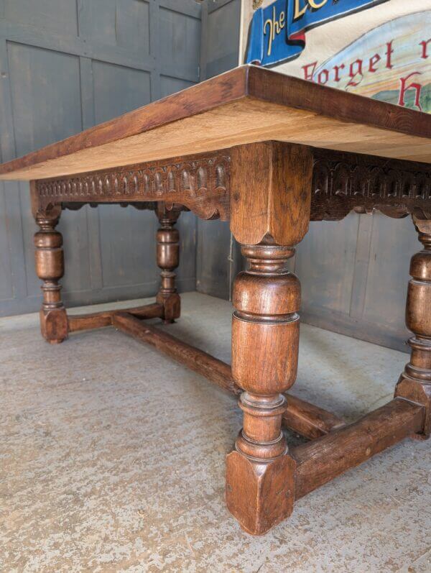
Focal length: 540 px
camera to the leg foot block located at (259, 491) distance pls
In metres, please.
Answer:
Maybe 0.947 meters.
